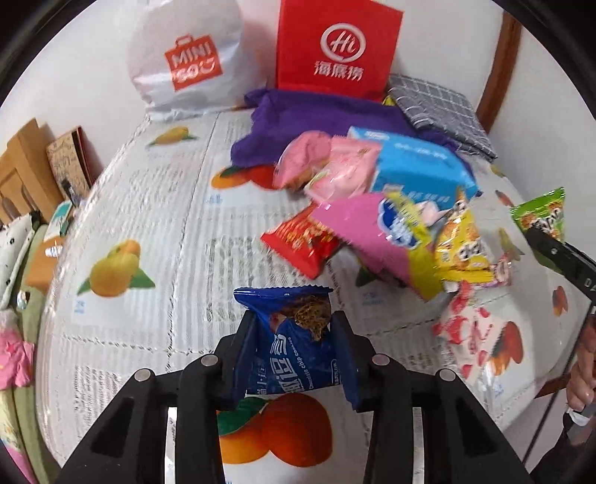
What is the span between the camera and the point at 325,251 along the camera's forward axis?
0.180 meters

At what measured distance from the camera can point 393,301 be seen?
0.560ft

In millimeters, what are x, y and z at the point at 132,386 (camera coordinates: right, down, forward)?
(-55, 44, 54)

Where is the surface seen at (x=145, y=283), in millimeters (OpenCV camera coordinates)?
(-122, 21, 159)

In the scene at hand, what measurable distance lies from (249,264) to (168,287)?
0.223 ft

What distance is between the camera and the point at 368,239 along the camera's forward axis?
137mm

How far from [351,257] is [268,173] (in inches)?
5.29

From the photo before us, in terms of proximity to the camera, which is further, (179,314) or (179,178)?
(179,178)

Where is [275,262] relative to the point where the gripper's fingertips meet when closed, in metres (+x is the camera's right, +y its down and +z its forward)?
(-0.014, -0.031, 0.053)

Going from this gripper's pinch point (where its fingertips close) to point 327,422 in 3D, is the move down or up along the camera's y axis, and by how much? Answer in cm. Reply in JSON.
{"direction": "down", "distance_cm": 7.0}

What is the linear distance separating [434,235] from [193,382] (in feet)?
0.726

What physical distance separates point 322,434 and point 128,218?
0.856 feet

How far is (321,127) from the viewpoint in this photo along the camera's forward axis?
1.078ft

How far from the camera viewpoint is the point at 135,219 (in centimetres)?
19.6

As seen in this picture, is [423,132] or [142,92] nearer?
[142,92]

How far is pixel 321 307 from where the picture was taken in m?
0.113

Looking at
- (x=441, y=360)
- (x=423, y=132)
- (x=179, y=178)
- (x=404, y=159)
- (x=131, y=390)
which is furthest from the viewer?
(x=423, y=132)

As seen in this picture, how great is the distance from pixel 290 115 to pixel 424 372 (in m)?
0.410

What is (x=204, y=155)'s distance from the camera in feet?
0.867

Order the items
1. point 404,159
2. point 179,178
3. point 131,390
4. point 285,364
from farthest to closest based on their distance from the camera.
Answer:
point 179,178
point 404,159
point 285,364
point 131,390

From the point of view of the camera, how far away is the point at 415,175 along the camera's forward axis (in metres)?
0.190

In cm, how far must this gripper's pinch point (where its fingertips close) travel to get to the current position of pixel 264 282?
4.9

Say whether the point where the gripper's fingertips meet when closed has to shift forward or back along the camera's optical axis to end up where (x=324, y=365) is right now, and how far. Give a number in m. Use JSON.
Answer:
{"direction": "back", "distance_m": 0.024}

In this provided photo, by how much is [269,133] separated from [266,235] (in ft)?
0.437

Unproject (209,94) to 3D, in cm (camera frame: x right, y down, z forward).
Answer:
(-15.0, -29.4, 31.1)

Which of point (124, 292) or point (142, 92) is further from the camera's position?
point (142, 92)

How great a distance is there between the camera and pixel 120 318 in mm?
137
